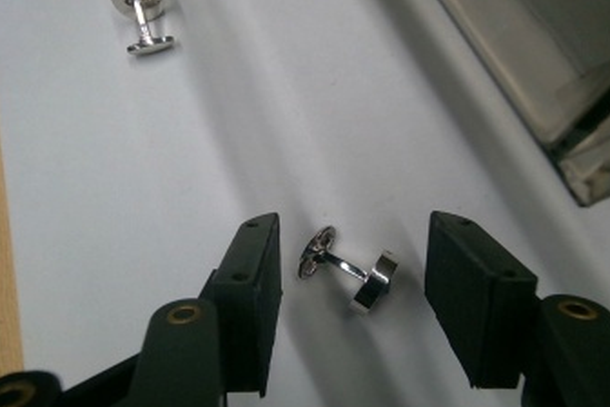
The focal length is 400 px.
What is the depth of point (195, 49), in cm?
14.7
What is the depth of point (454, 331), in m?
0.081
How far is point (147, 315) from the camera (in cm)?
11.9
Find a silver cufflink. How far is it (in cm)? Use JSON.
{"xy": [157, 44], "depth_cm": 14.5}
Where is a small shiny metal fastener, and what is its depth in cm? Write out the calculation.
Position in the image: (316, 257)
Edges: (306, 247), (387, 288)
Span in pixels = sqrt((387 - 306)**2 + (288 - 247)**2) = 91 px
Actual span ~ 2.6 cm
Distance = focal length * actual span / span in pixels = 400 * 2.6 / 91 = 11.4 cm
